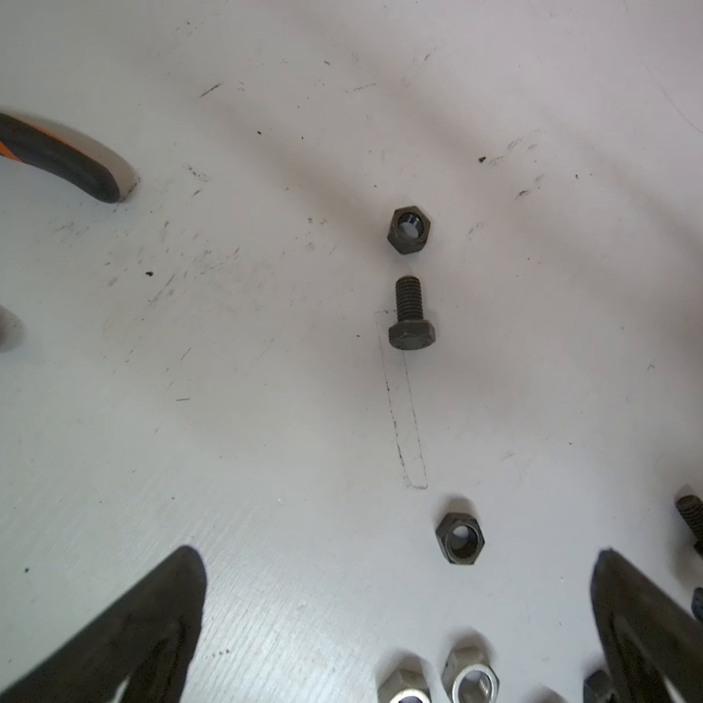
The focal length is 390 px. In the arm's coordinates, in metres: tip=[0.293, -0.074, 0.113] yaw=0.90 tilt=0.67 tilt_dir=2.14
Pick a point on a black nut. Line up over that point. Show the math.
Black nut: at (460, 533)
Going straight down, the gripper lands at: (342, 497)
Gap right in the image ≈ 0.059 m
Gap up in the image ≈ -0.018 m
Image right, in the arm's axes = (cos(yaw), sin(yaw)) = (cos(0.90), sin(0.90)) = (0.622, 0.783)
Image up, in the arm's axes = (-sin(yaw), cos(yaw)) = (-0.783, 0.622)
Move = gap right × image right + gap up × image up = 0.059 × (0.622, 0.783) + (-0.018) × (-0.783, 0.622) = (0.051, 0.035) m
New position = tip + move = (0.293, -0.074) + (0.051, 0.035) = (0.344, -0.039) m
Length of the move = √(0.051² + 0.035²) = 0.062 m
Lined up already (within 0.02 m)? 0.062 ≥ 0.02, so no
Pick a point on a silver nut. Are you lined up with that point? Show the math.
Silver nut: at (468, 675)
Going straight down, the gripper lands at: (342, 497)
Gap right in the image ≈ 0.061 m
Gap up in the image ≈ -0.078 m
Image right, in the arm's axes = (cos(yaw), sin(yaw)) = (cos(0.90), sin(0.90)) = (0.622, 0.783)
Image up, in the arm's axes = (-sin(yaw), cos(yaw)) = (-0.783, 0.622)
Move = gap right × image right + gap up × image up = 0.061 × (0.622, 0.783) + (-0.078) × (-0.783, 0.622) = (0.099, -0.001) m
New position = tip + move = (0.293, -0.074) + (0.099, -0.001) = (0.392, -0.075) m
Length of the move = √(0.099² + (-0.001)²) = 0.099 m
Lined up (within 0.02 m)? 0.099 ≥ 0.02, so no
